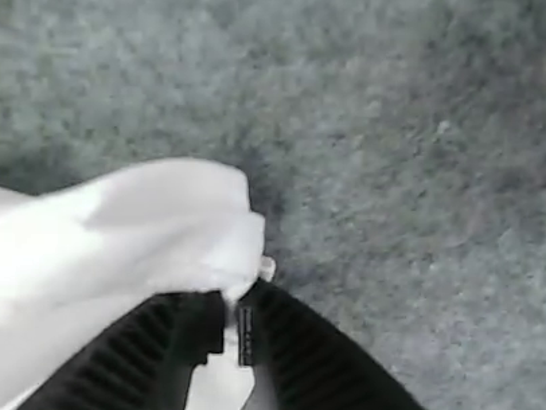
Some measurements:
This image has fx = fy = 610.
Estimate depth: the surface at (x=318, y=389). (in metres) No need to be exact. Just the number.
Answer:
0.10
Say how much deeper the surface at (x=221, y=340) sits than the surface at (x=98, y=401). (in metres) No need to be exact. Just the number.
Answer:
0.03
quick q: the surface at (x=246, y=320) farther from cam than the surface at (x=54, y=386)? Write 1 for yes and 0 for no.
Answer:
1
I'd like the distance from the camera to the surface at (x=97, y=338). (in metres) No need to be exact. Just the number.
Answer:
0.11
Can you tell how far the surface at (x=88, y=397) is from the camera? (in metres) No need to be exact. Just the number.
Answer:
0.10
